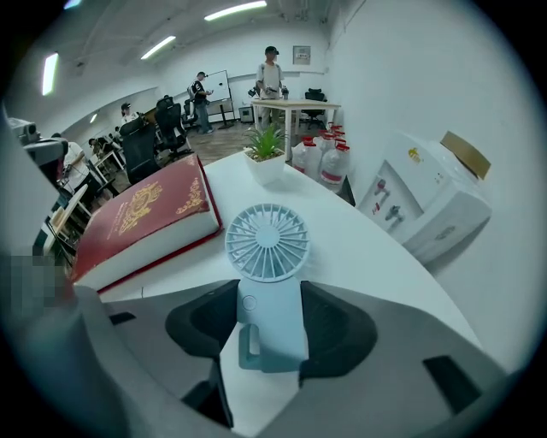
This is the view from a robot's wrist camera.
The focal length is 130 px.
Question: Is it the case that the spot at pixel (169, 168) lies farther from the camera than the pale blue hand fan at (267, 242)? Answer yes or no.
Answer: yes

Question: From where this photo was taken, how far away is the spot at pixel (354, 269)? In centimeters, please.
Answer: Estimated at 11.8 centimeters.

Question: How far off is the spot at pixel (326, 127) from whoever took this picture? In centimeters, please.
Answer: Somewhere near 283.5 centimeters.

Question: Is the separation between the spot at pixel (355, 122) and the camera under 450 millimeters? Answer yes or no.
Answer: no

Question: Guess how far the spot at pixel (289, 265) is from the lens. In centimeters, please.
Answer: Approximately 9.7 centimeters.

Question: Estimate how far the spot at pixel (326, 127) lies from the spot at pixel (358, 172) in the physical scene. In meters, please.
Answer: Approximately 2.669 meters.

